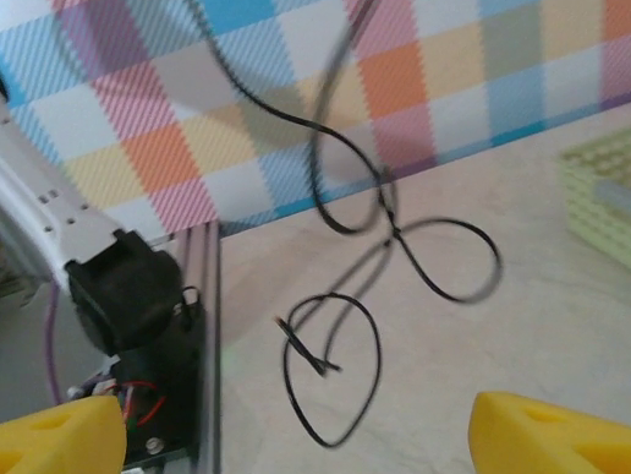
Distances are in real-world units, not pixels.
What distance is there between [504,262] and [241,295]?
283mm

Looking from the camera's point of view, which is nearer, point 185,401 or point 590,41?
point 185,401

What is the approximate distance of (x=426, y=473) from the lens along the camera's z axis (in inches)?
12.73

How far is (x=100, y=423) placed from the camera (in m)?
0.082

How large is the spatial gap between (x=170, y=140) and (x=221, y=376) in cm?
36.4

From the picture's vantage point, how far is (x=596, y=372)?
35.4 centimetres

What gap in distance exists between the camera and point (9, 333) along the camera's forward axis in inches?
24.32

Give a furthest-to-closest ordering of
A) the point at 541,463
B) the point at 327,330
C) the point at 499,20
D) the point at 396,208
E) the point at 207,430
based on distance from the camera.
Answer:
the point at 499,20 → the point at 396,208 → the point at 327,330 → the point at 207,430 → the point at 541,463

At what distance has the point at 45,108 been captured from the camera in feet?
2.025

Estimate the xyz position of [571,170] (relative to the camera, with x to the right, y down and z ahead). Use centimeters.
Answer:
(22.4, -5.8, 43.2)

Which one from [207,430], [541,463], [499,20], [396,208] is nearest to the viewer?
[541,463]

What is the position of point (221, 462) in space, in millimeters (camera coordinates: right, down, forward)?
(-73, 176, 371)

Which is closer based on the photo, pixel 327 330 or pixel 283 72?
pixel 327 330

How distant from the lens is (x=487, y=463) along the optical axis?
8.9cm

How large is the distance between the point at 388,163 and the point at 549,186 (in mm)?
242

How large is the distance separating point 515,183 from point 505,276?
0.179m

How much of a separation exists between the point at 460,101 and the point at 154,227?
19.54 inches

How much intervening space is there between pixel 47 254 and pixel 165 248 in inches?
12.97

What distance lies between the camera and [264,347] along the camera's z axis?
0.469m

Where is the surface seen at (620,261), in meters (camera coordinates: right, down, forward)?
(0.267, 0.022, 0.434)

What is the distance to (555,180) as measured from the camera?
57.7 centimetres

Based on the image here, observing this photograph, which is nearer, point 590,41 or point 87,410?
point 87,410

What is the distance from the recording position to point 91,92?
2.028 feet
